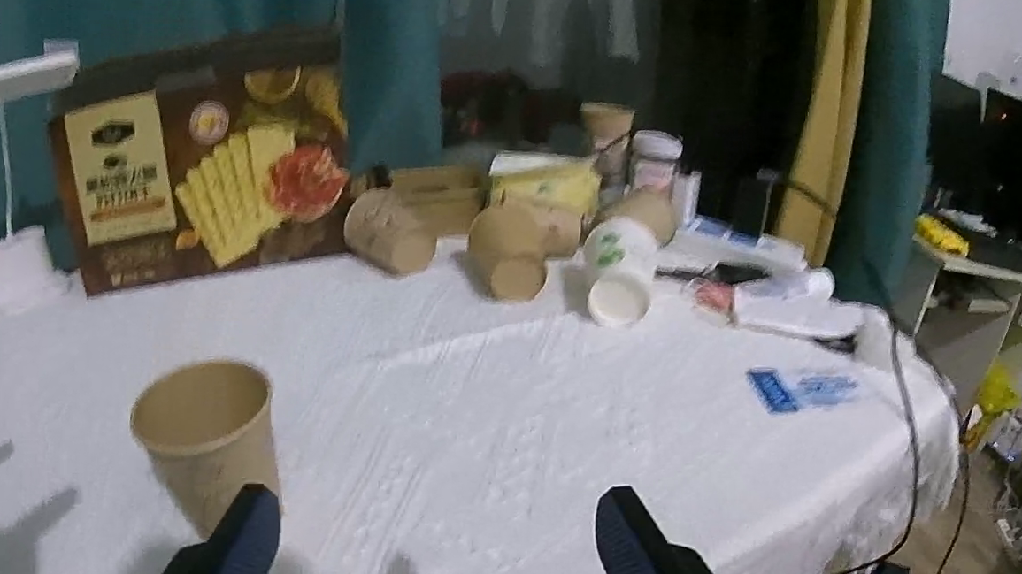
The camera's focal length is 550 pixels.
<question>Tap the brown paper cup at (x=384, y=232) on its side nearest the white desk lamp. Does it scoot left or right as the camera sees it?</question>
<answer>Right</answer>
<question>Hit the white desk lamp from its left side, as seen in the image: would it move toward the picture's middle?</question>
<answer>Yes</answer>
